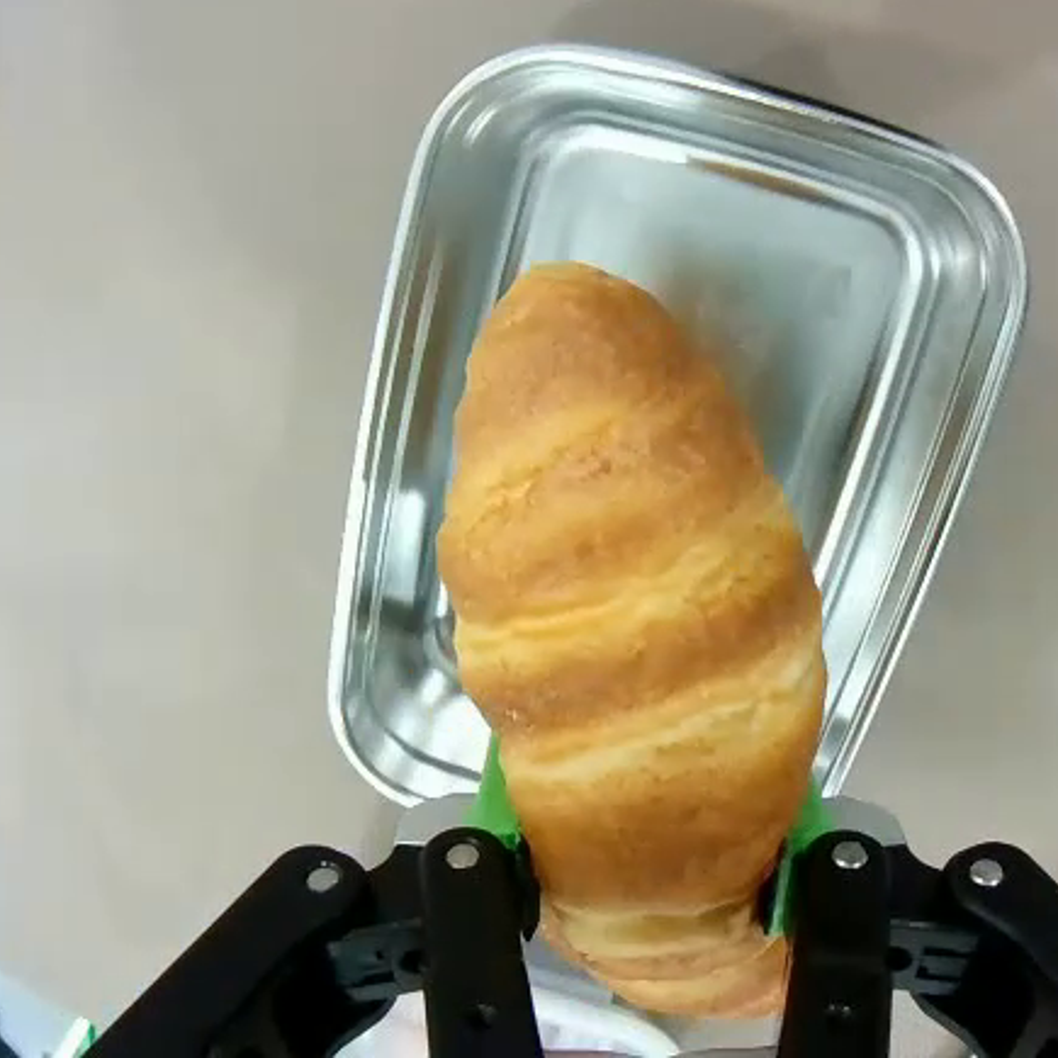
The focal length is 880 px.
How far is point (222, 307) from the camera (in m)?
0.235
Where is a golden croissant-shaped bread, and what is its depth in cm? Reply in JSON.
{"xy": [628, 572], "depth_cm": 10.3}
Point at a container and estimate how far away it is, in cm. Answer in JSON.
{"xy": [833, 254], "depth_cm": 21.1}
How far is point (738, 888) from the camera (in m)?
0.109
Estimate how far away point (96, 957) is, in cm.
34.9
